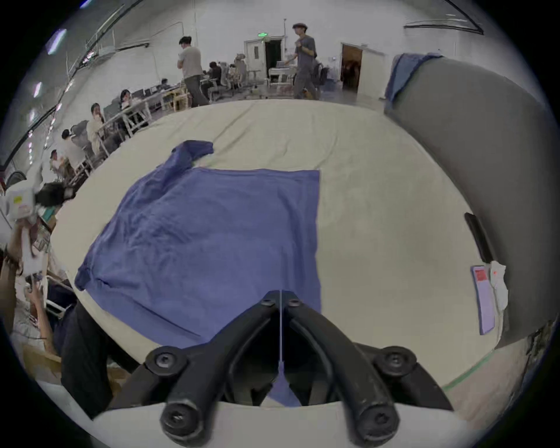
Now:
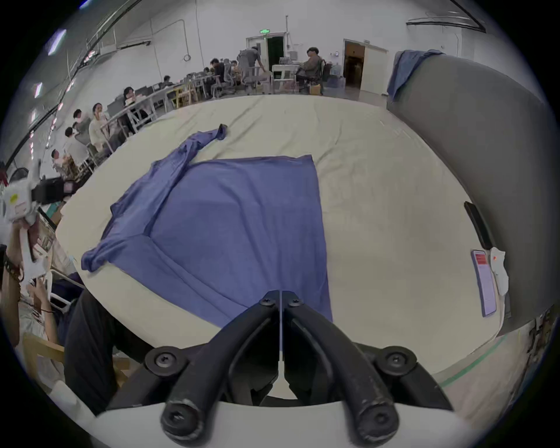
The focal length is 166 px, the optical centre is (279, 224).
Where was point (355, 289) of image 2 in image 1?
[348, 312]
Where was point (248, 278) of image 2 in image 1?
[237, 301]
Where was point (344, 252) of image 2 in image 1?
[337, 273]
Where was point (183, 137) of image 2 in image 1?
[175, 144]
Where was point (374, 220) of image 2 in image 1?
[370, 237]
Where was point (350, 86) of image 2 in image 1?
[347, 90]
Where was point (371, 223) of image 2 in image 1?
[366, 240]
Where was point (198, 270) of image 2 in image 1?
[187, 290]
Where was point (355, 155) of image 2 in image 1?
[351, 165]
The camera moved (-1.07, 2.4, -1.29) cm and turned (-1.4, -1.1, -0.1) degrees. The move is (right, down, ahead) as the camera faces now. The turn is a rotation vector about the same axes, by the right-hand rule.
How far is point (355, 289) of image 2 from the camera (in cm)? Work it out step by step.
Same point in image 1: (348, 312)
Lens distortion: too large to triangulate
Depth ≈ 20.7 cm
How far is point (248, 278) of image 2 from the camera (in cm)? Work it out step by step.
Same point in image 1: (237, 301)
Lens distortion: too large to triangulate
Depth ≈ 22.6 cm
